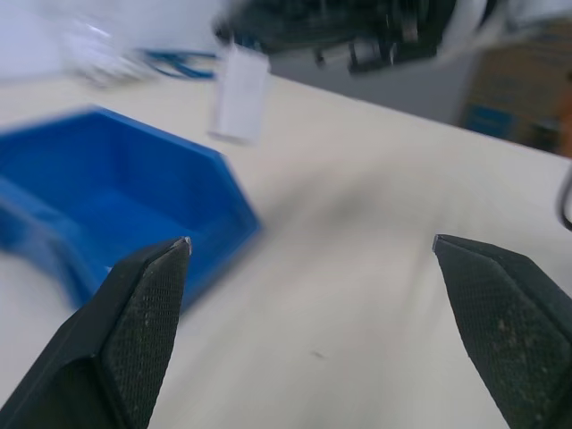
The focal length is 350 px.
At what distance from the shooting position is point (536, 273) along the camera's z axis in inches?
2.82

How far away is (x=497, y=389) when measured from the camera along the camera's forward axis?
7.4 centimetres

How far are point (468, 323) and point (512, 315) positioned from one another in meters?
0.02

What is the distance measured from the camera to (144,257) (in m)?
0.08

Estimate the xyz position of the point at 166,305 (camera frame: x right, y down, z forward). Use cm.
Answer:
(-2.8, 2.1, 8.3)

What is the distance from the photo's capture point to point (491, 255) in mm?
79

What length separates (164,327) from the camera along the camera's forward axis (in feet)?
0.27

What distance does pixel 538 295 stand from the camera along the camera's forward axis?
2.56 inches

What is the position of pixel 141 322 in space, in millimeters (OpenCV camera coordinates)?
(-28, 21, 69)

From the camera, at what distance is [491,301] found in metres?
0.07

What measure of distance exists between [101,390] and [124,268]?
0.98 inches

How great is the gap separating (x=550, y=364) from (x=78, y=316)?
0.08 meters

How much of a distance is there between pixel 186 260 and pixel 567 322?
89 mm

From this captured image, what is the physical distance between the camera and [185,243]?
0.10 meters
